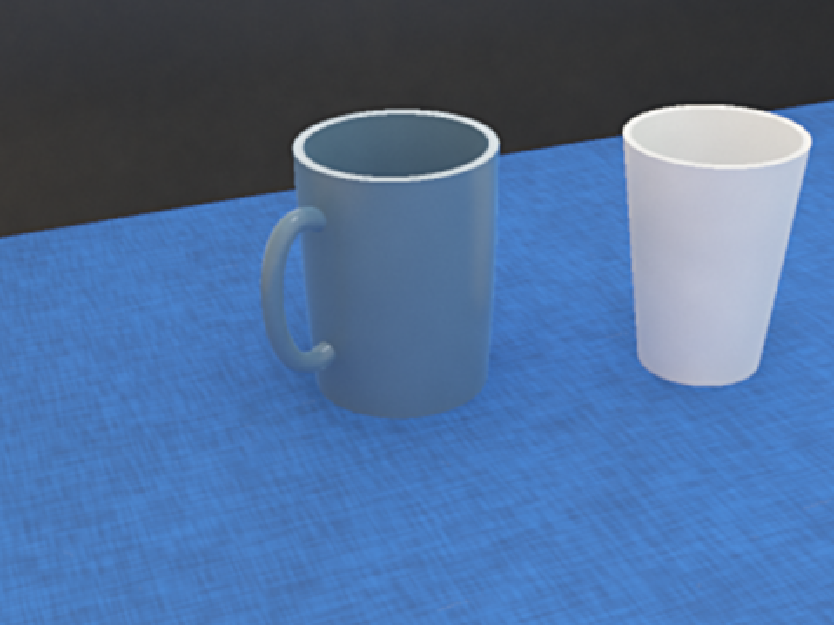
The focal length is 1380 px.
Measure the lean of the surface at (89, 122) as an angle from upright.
0°.
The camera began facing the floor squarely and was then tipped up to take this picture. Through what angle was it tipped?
63°.
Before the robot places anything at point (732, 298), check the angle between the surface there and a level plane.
84°.
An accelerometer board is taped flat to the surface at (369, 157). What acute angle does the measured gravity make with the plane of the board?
0°.
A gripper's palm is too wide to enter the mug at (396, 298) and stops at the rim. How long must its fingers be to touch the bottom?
4 in.
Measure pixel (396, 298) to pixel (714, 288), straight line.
6 in.
